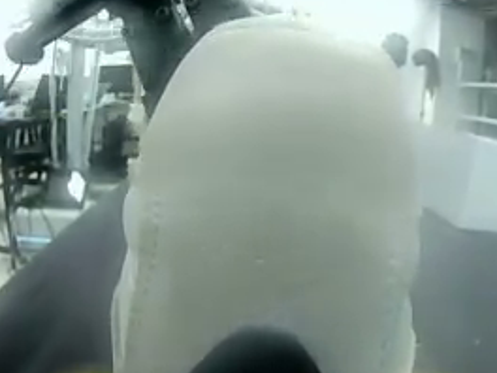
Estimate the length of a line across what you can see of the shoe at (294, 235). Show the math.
True size ≈ 6.2 cm
Edge pixels: (122, 218), (418, 248)
Size in pixels = √((418 − 122)² + (248 − 218)²) = 298 px
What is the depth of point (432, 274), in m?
0.268
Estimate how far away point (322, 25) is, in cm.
7.7
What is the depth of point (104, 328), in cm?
17.7
